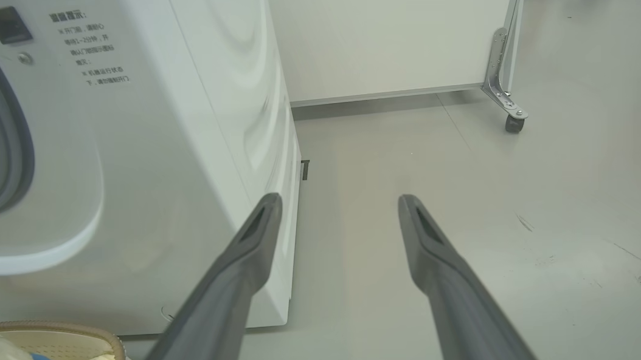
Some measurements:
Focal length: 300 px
- So is the surface at (278, 305) further from the camera than 30 centimetres, would you say? Return JSON.
- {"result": true}
- What is the distance between the surface at (524, 183) and the surface at (540, 229), measured point to point? Answer in cm. Return JSON.
- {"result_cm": 13.6}
- Would you say the surface at (480, 57) sits under 40 centimetres away from the camera? Return JSON.
- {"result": false}
- Give me the depth of the surface at (471, 294). Answer in cm. Return JSON.
- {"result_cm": 6.8}
- Which has the larger depth value, the surface at (451, 144) or the surface at (524, 183)? Return JSON.
- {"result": "surface at (451, 144)"}
- Checking: how far is the surface at (146, 195) from the surface at (480, 57)? Answer in cm. Return JSON.
- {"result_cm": 96.1}
- Say the depth of the surface at (146, 195). Answer in cm. Return JSON.
- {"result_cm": 26.7}
